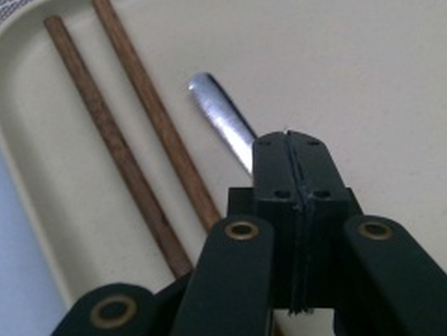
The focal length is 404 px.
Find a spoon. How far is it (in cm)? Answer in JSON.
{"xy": [221, 112], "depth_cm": 14.2}
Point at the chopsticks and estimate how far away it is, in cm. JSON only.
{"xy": [110, 125], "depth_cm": 13.9}
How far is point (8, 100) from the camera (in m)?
0.143
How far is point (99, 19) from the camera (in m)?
0.162
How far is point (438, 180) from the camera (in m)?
0.132
